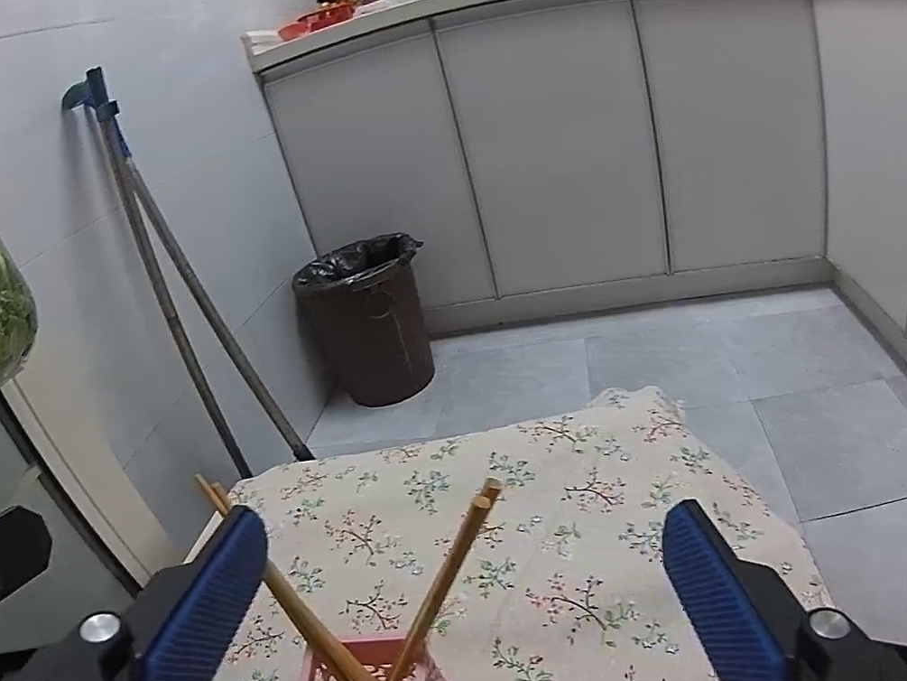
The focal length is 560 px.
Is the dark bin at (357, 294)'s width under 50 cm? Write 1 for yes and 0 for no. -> 1
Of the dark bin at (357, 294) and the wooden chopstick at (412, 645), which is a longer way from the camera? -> The dark bin.
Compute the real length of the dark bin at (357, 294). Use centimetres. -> 36.5 cm.
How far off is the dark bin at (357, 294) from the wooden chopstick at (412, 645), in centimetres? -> 83.1 cm.
